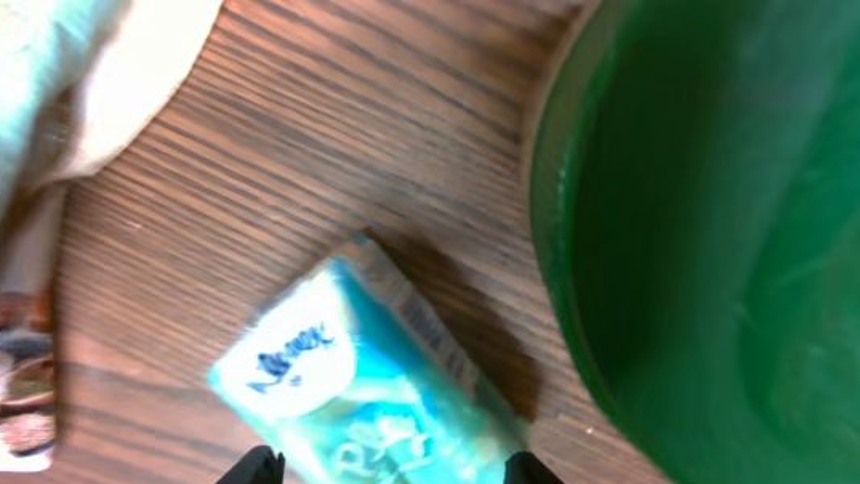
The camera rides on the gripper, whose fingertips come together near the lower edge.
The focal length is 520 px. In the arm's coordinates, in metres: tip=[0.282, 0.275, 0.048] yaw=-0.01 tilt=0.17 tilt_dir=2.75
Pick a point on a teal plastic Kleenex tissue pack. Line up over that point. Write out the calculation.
Teal plastic Kleenex tissue pack: pixel (349, 342)
Spot straight below the gripper: (421, 414)
Error right in the picture ≈ -0.016 m
Error up in the picture ≈ 0.016 m
Picture right, in the arm's axes = (cos(yaw), sin(yaw)) = (cos(-0.01), sin(-0.01)) = (1.000, -0.010)
Picture up, in the arm's axes = (-sin(yaw), cos(yaw)) = (0.010, 1.000)
Move = error right × picture right + error up × picture up = -0.016 × (1.000, -0.010) + 0.016 × (0.010, 1.000) = (-0.016, 0.016) m
Target = tip + move = (0.282, 0.275) + (-0.016, 0.016) = (0.266, 0.291) m
Distance to move = √((-0.016)² + 0.016²) = 0.023 m
Lined up to begin with (within 0.02 m)? 0.023 ≥ 0.02, so no
